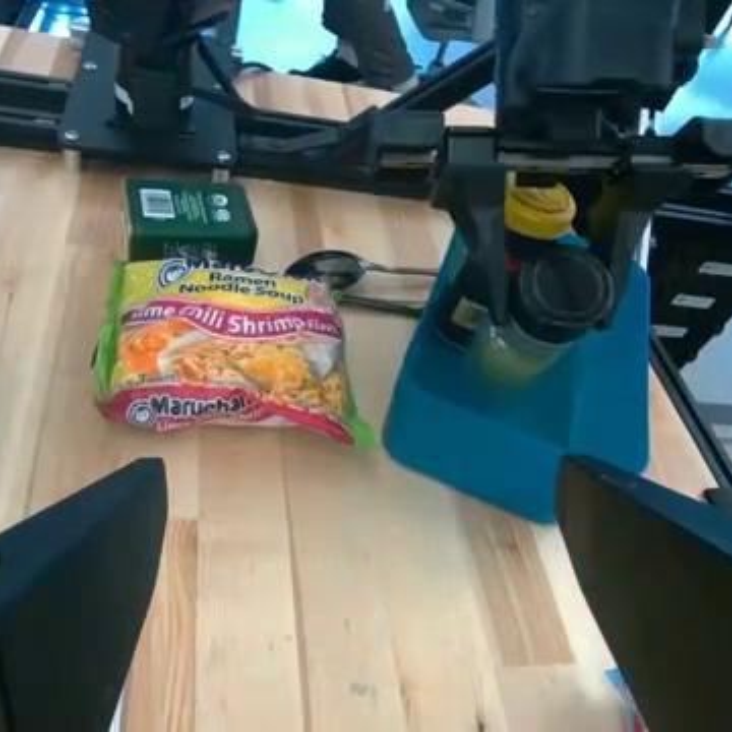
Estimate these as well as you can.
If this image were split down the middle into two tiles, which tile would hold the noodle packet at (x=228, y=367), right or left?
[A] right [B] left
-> B
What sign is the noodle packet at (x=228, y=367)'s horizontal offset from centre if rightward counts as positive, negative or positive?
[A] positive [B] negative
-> B
